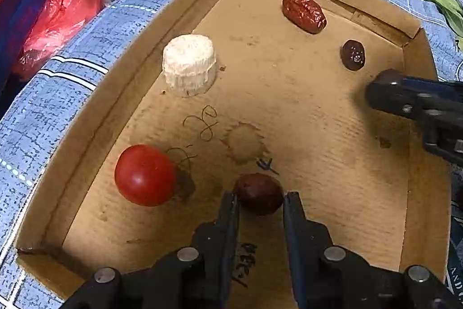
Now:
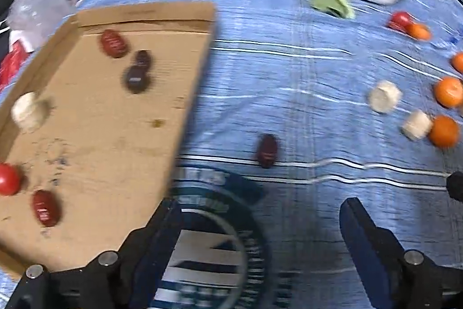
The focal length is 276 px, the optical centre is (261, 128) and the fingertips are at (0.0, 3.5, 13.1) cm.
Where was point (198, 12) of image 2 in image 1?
[404, 23]
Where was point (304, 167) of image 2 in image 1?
out of view
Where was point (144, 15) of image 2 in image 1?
out of view
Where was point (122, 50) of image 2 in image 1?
[320, 27]
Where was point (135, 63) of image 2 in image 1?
[347, 53]
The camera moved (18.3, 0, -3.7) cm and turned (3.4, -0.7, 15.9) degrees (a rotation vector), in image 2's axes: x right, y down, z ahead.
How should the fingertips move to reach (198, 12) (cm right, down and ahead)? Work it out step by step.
Match in image 1: (404, 23)
Lens distortion: too large to triangulate
Depth ~ 28.2 cm
Right of the camera ~ -7.0 cm
Down from the camera ~ -12.9 cm
From the fingertips = (right, down, depth) - fingertips = (-7.0, -12.9, 28.2) - (0.0, 3.5, 13.1) = (-7.0, -16.4, 15.1) cm
Between the fingers? no
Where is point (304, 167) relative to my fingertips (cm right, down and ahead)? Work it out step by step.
Match in image 1: out of view, so can't triangulate
Depth ~ 21.2 cm
Right of the camera = (x - centre x) * depth / focal length = (304 - 261) * 21.2 / 276 = 3.3 cm
Down from the camera = (y - centre y) * depth / focal length = (167 - 128) * 21.2 / 276 = 3.0 cm
From the fingertips = (right, down, depth) - fingertips = (3.3, 3.0, 21.2) - (0.0, 3.5, 13.1) = (3.3, -0.5, 8.1) cm
Between the fingers? no
